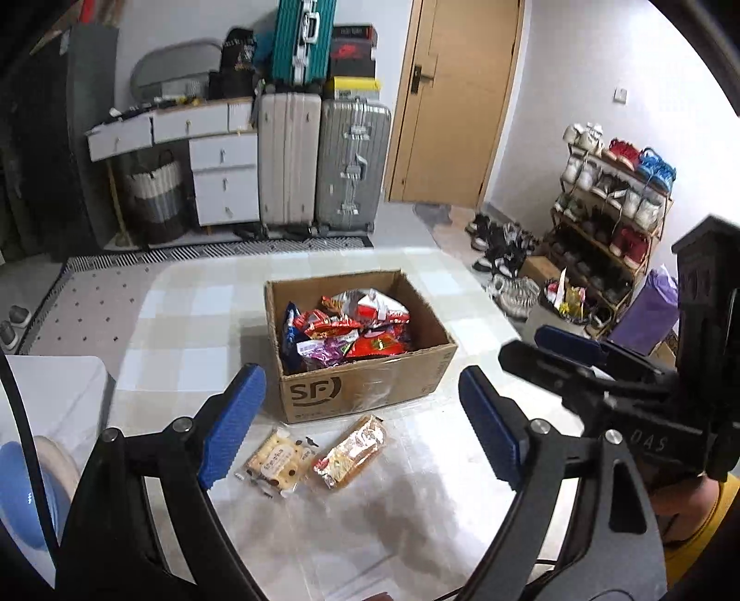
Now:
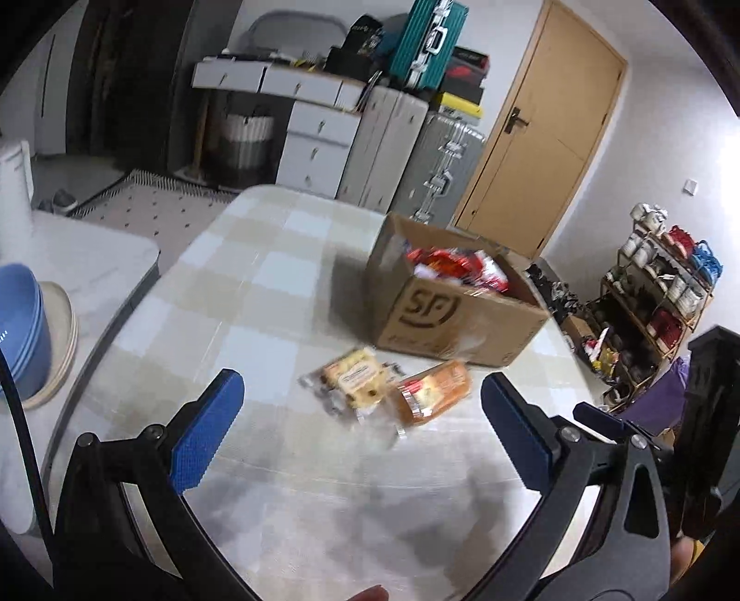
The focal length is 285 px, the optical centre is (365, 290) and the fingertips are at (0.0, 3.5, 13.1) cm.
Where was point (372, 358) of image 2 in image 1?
[286, 440]
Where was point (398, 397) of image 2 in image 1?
[313, 473]
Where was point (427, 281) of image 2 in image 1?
[296, 377]
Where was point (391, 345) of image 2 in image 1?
[301, 419]
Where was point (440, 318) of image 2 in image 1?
[329, 394]
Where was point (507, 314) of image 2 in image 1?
[402, 366]
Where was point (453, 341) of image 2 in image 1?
[357, 402]
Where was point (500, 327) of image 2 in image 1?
[401, 375]
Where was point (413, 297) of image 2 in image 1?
[292, 391]
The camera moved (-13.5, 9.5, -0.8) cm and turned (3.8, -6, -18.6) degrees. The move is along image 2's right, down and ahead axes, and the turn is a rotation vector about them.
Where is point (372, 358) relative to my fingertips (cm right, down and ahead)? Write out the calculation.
In image 1: (286, 440)
Lens distortion: too large to triangulate
Depth by eye ≈ 31.4 cm
Right of the camera ≈ 0.8 cm
Down from the camera ≈ 7.7 cm
Offset = (right, down, depth) - fingertips = (0.8, 7.7, 31.4) - (0.0, 3.5, 13.1) = (0.8, 4.2, 18.3) cm
Between the fingers? no
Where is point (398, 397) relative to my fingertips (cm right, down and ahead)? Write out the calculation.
In image 1: (313, 473)
Lens distortion: too large to triangulate
Depth by eye ≈ 28.6 cm
Right of the camera ≈ 3.5 cm
Down from the camera ≈ 11.3 cm
Offset = (right, down, depth) - fingertips = (3.5, 11.3, 28.6) - (0.0, 3.5, 13.1) = (3.5, 7.8, 15.5) cm
Between the fingers? no
